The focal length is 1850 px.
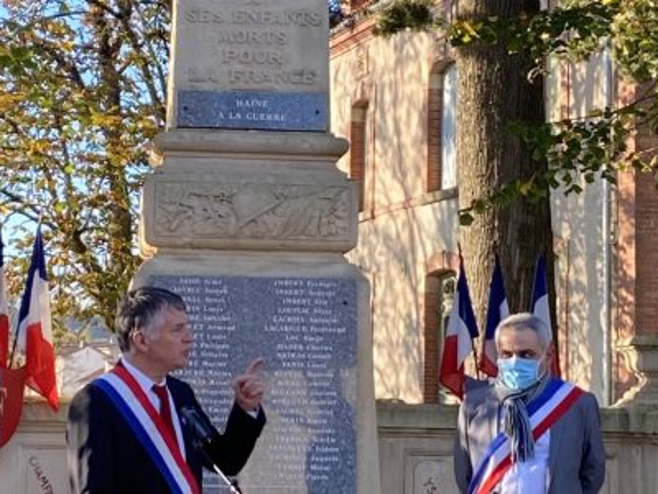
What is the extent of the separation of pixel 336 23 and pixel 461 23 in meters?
21.0

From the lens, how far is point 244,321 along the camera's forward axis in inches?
401

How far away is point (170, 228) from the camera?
33.4 ft

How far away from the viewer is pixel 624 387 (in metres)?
26.7

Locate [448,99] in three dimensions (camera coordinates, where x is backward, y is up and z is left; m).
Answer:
(-33.67, 2.67, -2.16)

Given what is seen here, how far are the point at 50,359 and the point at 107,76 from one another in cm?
1256

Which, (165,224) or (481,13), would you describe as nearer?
(165,224)

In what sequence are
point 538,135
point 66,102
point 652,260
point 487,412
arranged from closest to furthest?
point 487,412, point 538,135, point 66,102, point 652,260

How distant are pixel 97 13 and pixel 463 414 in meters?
18.0

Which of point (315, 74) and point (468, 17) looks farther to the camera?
point (468, 17)

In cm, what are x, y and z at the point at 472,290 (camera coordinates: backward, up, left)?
(-1609, -38, -125)

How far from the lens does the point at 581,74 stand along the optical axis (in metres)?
28.5

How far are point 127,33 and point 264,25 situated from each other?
1470cm

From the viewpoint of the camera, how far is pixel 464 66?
17166 millimetres

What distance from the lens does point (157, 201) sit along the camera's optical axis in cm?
1017

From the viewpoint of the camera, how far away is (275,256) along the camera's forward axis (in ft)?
33.9

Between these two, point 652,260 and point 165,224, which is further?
point 652,260

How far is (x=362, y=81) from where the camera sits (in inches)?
1476

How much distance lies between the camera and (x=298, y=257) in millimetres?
10351

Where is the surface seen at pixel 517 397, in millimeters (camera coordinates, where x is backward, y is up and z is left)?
(-7704, -624, -781)

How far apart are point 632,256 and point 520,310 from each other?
457 inches

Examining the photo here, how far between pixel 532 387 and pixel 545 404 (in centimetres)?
12

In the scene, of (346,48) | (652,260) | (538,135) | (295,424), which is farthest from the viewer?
(346,48)
